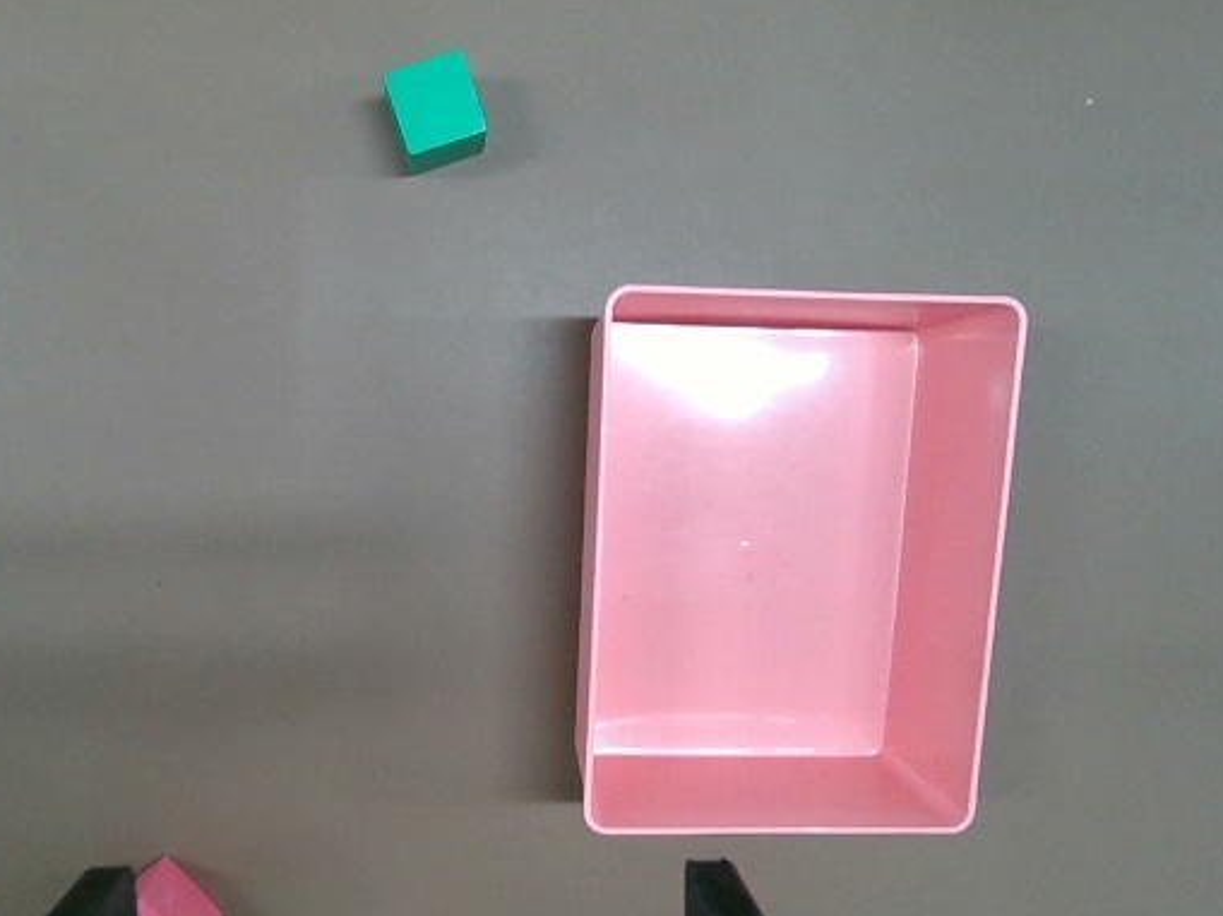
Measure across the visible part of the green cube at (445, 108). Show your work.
Physical size ~ 4.8 cm
Endpoints: (397, 123), (475, 99)
Size in the image = sqrt((475 - 397)**2 + (123 - 99)**2) = 82 px
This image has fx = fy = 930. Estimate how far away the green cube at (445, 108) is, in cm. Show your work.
Distance from the camera = focal length * physical size / size in the image = 930 * 4.8 / 82 = 54.4 cm
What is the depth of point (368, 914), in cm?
66.7
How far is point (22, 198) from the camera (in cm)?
58.6
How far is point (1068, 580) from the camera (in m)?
0.642
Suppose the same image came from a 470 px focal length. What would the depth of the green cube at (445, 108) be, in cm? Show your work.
Distance from the camera = focal length * physical size / size in the image = 470 * 4.8 / 82 = 27.5 cm
